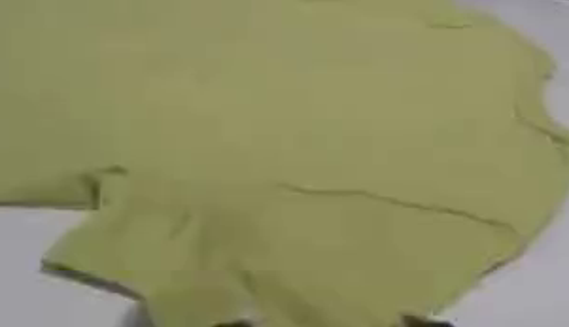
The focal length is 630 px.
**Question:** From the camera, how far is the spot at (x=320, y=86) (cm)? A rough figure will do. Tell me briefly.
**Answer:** The distance between the lens and the spot at (x=320, y=86) is 37 centimeters.

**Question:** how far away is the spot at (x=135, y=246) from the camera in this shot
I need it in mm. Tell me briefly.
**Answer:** From the viewpoint of this photo, the spot at (x=135, y=246) is 240 millimeters away.

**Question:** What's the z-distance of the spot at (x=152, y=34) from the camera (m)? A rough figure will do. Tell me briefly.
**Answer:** From the viewpoint of this photo, the spot at (x=152, y=34) is 0.41 meters away.

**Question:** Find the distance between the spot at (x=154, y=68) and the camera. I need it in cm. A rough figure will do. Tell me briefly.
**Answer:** The depth of the spot at (x=154, y=68) is 38 centimeters.

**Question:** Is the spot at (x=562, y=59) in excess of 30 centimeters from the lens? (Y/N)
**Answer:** Y

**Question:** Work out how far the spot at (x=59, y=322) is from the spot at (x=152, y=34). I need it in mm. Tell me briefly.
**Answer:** The 3D distance between the spot at (x=59, y=322) and the spot at (x=152, y=34) comes to 242 millimeters.

